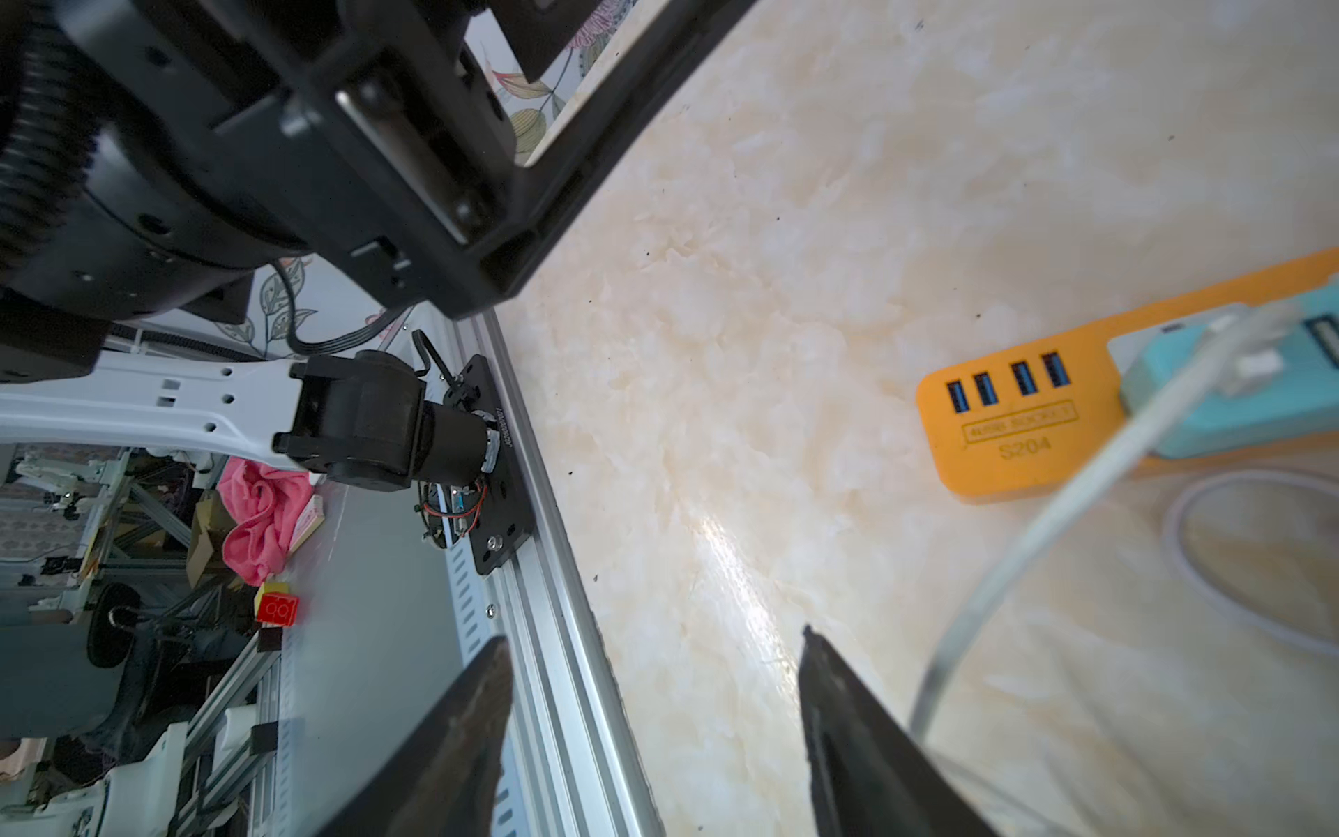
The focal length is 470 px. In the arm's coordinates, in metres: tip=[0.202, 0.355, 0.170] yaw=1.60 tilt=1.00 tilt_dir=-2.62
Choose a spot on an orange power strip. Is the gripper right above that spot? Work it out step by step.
Orange power strip: pixel (1020, 411)
Where the gripper would land: (863, 631)
Error right in the picture ≈ 0.074 m
Error up in the picture ≈ 0.073 m
Picture right, in the arm's axes = (cos(yaw), sin(yaw)) = (cos(1.60), sin(1.60)) = (-0.029, 1.000)
Picture up, in the arm's axes = (-sin(yaw), cos(yaw)) = (-1.000, -0.029)
Move = error right · picture right + error up · picture up = 0.074 · (-0.029, 1.000) + 0.073 · (-1.000, -0.029) = (-0.075, 0.072) m
Target = tip + move = (0.202, 0.355) + (-0.075, 0.072) = (0.127, 0.427) m
Distance to move = √((-0.075)² + 0.072²) = 0.104 m
Lined up (within 0.02 m)? 0.104 ≥ 0.02, so no
